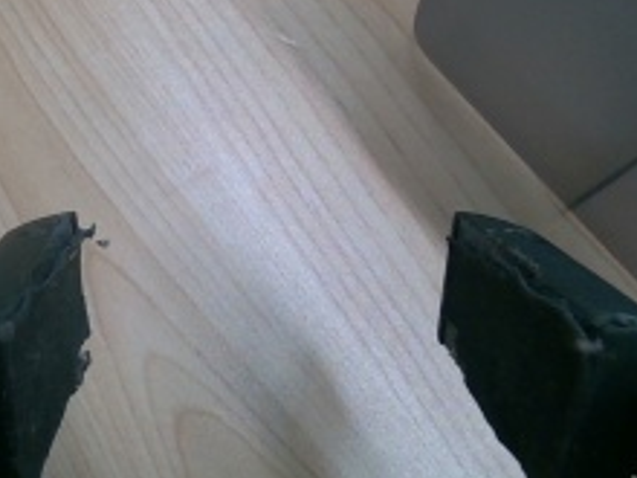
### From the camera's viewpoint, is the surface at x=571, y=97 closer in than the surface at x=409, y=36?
yep

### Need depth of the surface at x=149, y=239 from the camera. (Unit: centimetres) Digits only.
15.8

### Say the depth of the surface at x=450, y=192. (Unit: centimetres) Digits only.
17.6

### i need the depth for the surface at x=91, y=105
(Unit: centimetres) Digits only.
16.8

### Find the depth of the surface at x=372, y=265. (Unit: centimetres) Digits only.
16.6

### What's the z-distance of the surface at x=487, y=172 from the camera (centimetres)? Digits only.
18.0

